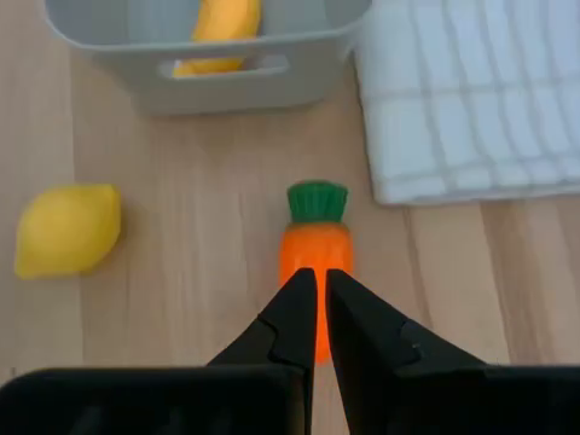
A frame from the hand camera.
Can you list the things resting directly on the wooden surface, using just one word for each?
bin, cloth, lemon, carrot

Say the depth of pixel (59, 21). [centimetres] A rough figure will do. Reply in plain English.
The camera is 16cm from pixel (59, 21).

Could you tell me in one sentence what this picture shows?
A black gripper is above a toy carrot on a wooden surface, with a lemon to the left, a grey bin holding something yellow at the top, and a folded white cloth at the upper right.

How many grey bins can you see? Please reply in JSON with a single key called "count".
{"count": 1}

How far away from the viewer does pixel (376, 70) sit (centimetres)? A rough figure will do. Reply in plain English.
I'd estimate 23cm.

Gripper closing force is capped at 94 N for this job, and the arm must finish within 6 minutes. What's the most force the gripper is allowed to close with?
94 N

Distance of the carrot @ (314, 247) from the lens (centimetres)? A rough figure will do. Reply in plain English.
Close to 19cm.

